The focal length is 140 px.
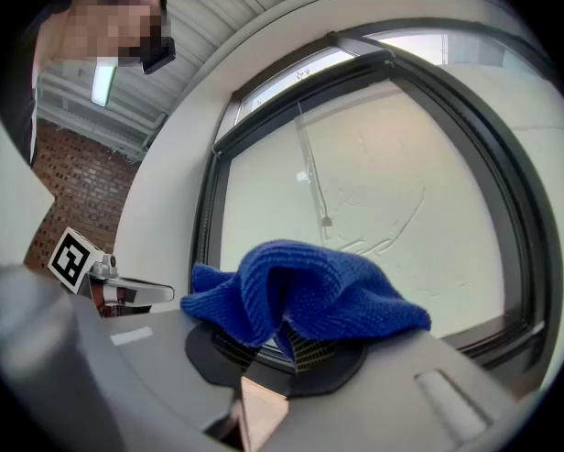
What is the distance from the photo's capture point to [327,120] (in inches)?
15.44

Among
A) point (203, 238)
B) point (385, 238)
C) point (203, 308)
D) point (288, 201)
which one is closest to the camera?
point (203, 308)

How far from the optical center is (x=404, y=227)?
21.5 cm

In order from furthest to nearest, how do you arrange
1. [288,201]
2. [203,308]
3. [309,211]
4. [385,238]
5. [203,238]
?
[203,238], [288,201], [309,211], [385,238], [203,308]

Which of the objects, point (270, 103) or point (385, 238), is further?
point (270, 103)

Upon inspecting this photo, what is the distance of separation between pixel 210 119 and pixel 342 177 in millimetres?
786

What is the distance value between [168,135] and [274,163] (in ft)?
1.606

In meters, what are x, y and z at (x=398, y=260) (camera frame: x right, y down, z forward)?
(0.217, 0.064, 0.210)

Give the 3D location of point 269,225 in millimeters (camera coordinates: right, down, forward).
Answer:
(-41, -3, 453)

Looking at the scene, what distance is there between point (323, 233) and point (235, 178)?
554mm

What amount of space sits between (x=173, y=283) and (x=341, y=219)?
0.539 m

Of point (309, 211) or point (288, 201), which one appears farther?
point (288, 201)

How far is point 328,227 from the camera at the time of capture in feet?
1.053

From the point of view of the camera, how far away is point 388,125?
259 millimetres

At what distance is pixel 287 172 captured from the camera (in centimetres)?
45.8

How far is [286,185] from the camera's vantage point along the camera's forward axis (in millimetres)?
447

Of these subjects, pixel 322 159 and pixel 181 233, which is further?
pixel 181 233

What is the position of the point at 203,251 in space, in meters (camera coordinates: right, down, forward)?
(-0.295, 0.097, 0.475)

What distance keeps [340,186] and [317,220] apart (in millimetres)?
102

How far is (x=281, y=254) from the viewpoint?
58mm

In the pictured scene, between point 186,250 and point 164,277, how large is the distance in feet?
0.387

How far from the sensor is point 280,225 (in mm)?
423

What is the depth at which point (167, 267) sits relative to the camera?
365 mm
